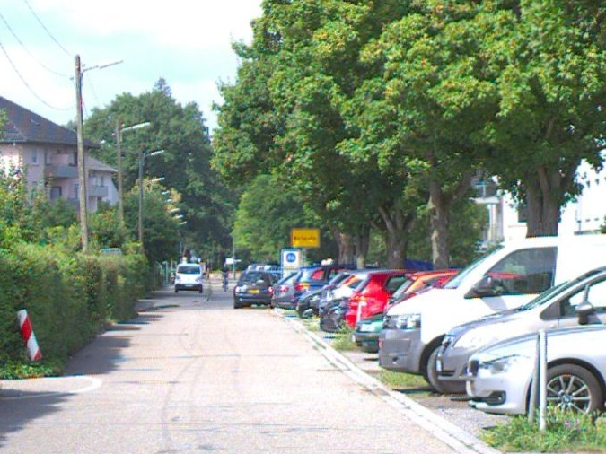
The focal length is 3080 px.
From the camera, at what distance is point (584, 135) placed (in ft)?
131

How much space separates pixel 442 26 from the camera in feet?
126

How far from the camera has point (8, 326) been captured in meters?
35.5

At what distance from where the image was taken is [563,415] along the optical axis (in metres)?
25.4

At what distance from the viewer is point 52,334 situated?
43.9 m

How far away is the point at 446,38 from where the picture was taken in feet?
125

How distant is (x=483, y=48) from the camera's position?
40.0m

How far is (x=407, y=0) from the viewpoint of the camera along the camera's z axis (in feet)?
130

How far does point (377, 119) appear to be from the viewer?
5575cm
